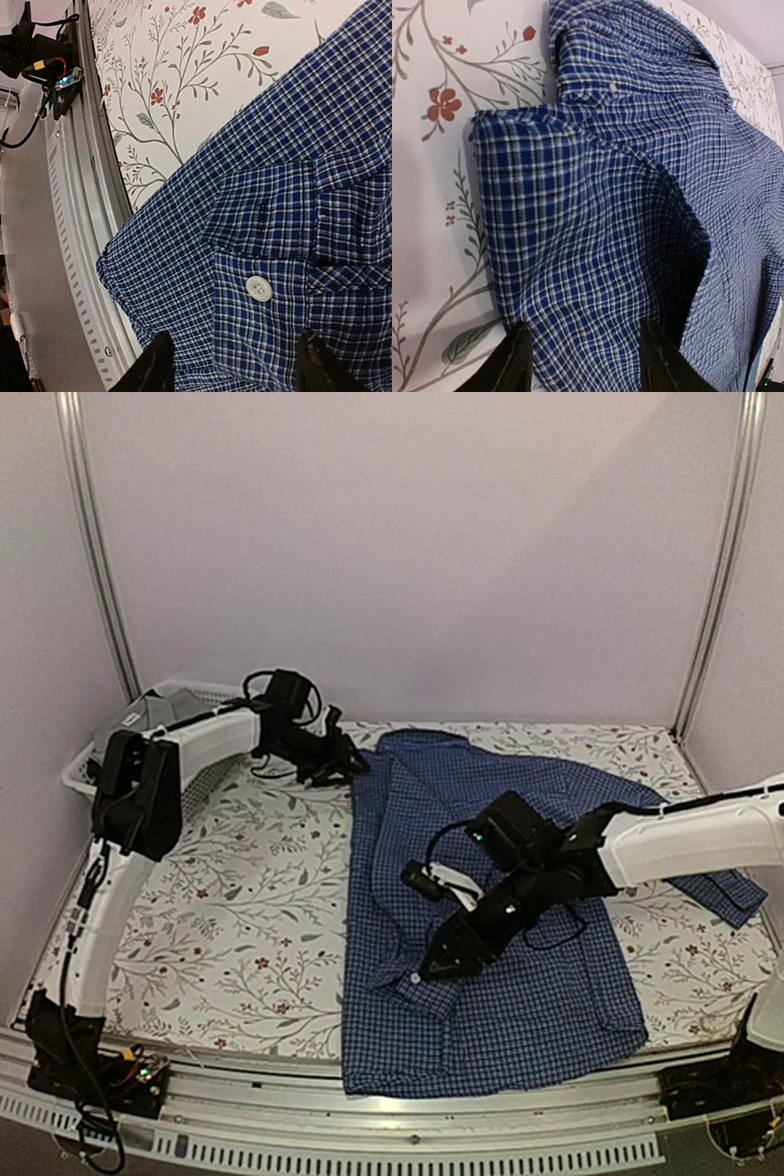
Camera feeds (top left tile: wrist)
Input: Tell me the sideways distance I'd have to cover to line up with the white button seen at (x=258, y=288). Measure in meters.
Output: 0.010 meters to the right
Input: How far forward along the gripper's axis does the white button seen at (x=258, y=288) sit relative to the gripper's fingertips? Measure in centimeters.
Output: 2.4 centimeters
